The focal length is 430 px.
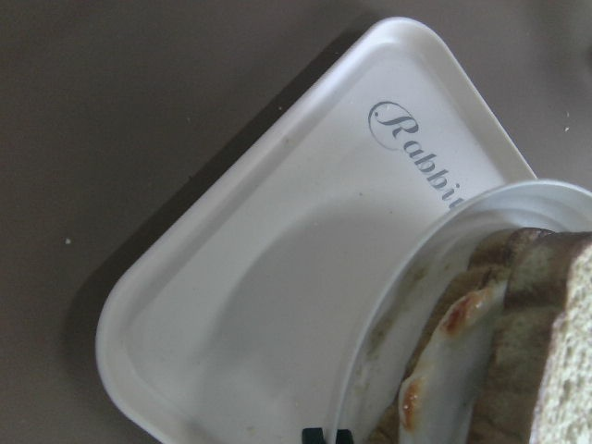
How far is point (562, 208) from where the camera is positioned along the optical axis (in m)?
0.187

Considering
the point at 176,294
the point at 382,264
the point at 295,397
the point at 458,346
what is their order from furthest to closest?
the point at 382,264 → the point at 295,397 → the point at 176,294 → the point at 458,346

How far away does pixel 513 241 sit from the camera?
0.154 metres

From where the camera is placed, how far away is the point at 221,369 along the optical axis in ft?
0.558

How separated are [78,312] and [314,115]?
0.411 ft

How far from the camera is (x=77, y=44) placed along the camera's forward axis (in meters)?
0.158

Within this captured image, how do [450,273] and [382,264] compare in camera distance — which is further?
[382,264]

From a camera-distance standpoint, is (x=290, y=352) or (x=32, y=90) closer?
(x=32, y=90)

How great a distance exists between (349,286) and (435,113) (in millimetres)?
107

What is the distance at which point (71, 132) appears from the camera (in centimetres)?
15.5

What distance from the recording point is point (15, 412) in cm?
14.1

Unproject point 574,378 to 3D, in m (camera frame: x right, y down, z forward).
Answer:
(0.083, 0.046, 0.128)

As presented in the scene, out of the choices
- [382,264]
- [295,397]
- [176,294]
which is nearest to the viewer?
[176,294]

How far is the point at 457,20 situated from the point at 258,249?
0.182 meters

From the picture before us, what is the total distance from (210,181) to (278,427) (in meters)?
0.106

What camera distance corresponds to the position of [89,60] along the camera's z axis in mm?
159

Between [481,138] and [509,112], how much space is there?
0.039 meters

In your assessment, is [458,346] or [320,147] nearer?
[458,346]

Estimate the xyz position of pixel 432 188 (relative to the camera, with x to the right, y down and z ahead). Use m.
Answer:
(0.072, -0.019, 0.229)

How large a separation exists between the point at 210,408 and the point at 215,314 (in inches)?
1.41

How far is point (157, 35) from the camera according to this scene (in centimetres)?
17.1

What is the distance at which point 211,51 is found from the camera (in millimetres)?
181

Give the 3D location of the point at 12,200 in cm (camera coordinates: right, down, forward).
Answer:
(-9.6, -0.8, 14.5)
